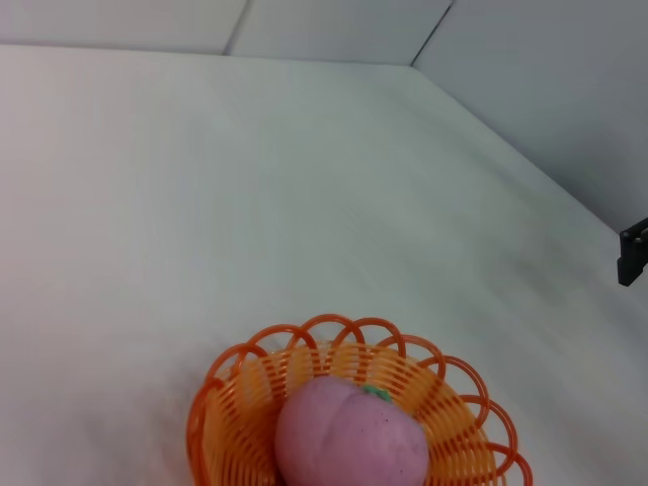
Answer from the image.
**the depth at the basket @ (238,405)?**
0.264 metres.

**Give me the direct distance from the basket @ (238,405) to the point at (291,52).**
0.479 metres.

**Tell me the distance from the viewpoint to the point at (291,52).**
0.657 metres.

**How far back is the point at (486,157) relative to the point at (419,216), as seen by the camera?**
0.219 metres.

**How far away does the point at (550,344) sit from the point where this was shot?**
0.483 metres.

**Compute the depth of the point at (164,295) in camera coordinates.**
0.318 metres.

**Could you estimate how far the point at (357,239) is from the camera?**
0.454 metres.

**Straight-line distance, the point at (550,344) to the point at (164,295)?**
0.312 metres.

